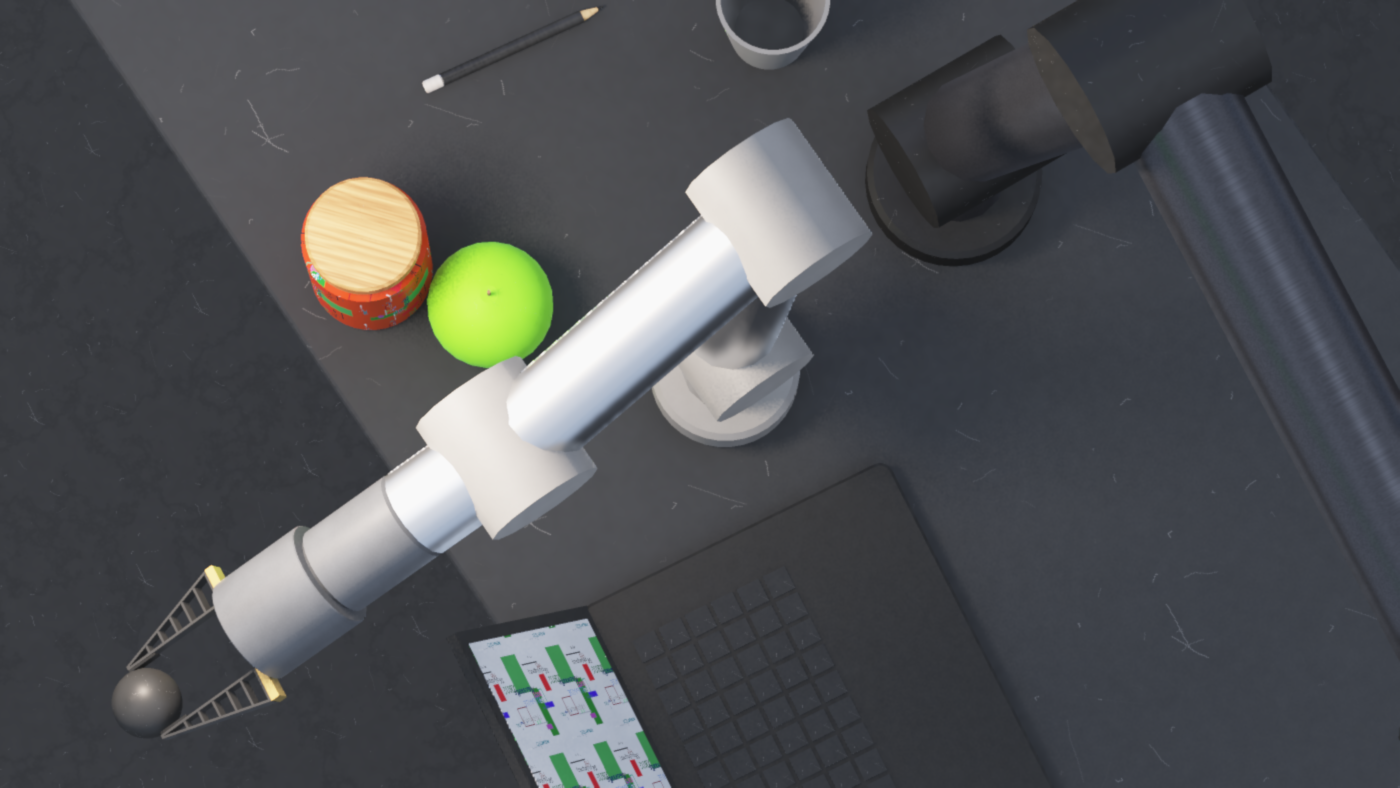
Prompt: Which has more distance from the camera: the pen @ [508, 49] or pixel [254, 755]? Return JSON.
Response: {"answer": "pixel [254, 755]"}

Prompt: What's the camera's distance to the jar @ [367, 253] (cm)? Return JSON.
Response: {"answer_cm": 343}

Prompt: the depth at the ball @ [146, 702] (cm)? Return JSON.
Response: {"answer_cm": 324}

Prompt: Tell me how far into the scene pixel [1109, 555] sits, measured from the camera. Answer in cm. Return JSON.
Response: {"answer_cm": 354}

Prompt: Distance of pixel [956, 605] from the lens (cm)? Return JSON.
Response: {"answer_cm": 352}

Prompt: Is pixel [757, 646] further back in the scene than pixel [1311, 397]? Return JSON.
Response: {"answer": true}

